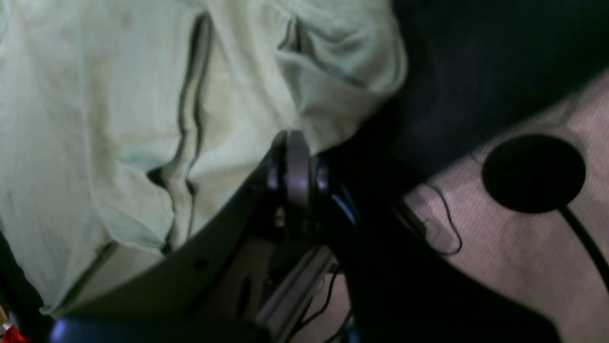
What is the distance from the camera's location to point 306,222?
0.10 metres

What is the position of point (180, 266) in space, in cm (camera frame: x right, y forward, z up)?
(-2.7, 5.6, -2.1)

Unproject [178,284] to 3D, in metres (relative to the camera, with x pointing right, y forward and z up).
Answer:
(-0.025, 0.051, -0.022)

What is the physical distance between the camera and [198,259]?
2.31 inches

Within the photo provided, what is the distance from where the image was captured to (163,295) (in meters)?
0.05

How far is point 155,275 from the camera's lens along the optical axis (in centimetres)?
5.4

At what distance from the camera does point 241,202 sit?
0.08 m

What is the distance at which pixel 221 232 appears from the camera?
2.64 inches

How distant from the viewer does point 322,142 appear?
0.10m

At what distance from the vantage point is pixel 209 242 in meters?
0.06

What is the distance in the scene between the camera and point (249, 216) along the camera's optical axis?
7.3cm

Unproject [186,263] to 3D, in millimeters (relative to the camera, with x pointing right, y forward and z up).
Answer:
(-26, 57, -20)
